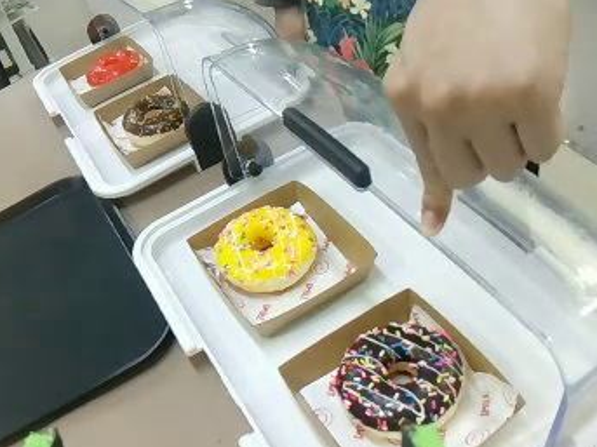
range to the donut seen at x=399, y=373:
44.1 centimetres
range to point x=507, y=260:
34.3 centimetres
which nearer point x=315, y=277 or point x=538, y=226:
point x=538, y=226
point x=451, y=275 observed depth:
54.2 centimetres
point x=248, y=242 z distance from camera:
57.7 centimetres
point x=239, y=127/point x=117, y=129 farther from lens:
point x=117, y=129
